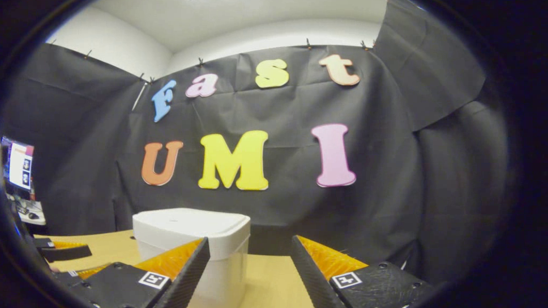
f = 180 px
<question>For the point at (306, 257) and the point at (236, 259), which is farther from the camera?</question>
<answer>The point at (236, 259)</answer>
<question>Am I right that the point at (384, 218) is closer to the camera than the point at (280, 109), or not? Return a boolean.</question>
<answer>True</answer>
<question>nearer the camera? the point at (157, 63) or the point at (115, 229)</question>
<answer>The point at (115, 229)</answer>
<question>Where along the depth axis is the point at (268, 186), counting from the camera?</question>
<answer>Roughly 70.3 cm</answer>
